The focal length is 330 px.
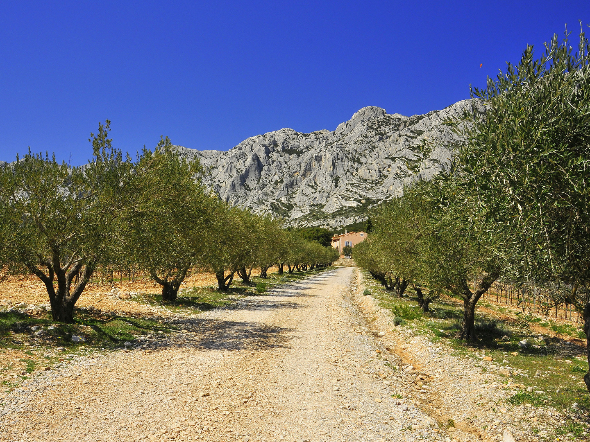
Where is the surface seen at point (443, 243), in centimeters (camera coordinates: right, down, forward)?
(709, 107, 1580)

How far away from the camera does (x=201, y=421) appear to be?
24.2 ft

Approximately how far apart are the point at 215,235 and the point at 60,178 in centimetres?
1298

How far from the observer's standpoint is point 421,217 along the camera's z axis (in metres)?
22.5

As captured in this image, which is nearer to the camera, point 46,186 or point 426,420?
point 426,420

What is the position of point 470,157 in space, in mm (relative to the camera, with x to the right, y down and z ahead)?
(4033, -1462, 7616)

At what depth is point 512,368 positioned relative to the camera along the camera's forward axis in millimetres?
12069

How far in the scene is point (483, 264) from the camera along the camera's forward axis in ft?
46.0

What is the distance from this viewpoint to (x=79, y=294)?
47.2 feet

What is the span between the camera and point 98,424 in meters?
6.85

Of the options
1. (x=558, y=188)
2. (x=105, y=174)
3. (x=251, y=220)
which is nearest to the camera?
(x=558, y=188)

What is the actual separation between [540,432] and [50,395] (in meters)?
11.5

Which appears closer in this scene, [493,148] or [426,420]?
[493,148]

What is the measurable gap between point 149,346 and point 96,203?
6241 mm

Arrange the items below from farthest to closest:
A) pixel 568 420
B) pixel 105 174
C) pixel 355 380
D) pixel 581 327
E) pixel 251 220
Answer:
pixel 251 220 > pixel 581 327 > pixel 105 174 > pixel 355 380 > pixel 568 420

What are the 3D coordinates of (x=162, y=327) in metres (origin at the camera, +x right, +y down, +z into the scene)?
(-6.56, 5.27, 16.15)

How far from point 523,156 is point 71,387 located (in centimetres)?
1182

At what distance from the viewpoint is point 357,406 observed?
29.0ft

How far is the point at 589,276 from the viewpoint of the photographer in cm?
688

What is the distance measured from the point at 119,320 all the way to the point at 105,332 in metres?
2.43

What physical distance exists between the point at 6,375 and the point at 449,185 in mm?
12260

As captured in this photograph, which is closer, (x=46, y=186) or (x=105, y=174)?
(x=46, y=186)

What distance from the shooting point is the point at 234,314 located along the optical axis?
70.8 feet
